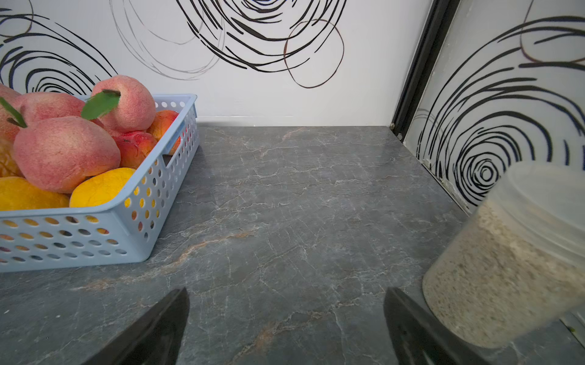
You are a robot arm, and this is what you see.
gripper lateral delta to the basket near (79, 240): Left: 18.0 cm.
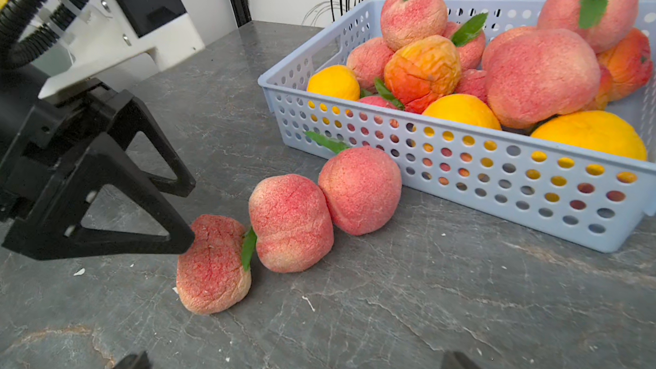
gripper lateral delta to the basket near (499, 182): Right: 15.3 cm.
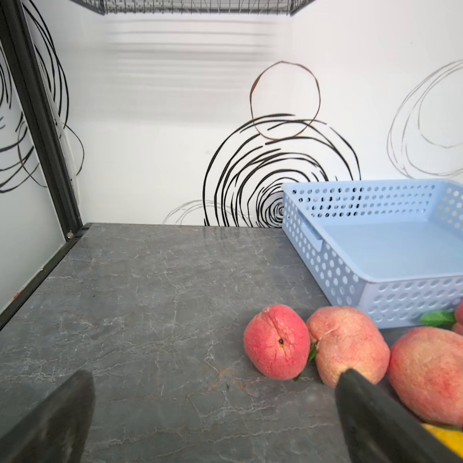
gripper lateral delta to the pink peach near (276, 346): Right: 5.7 cm.
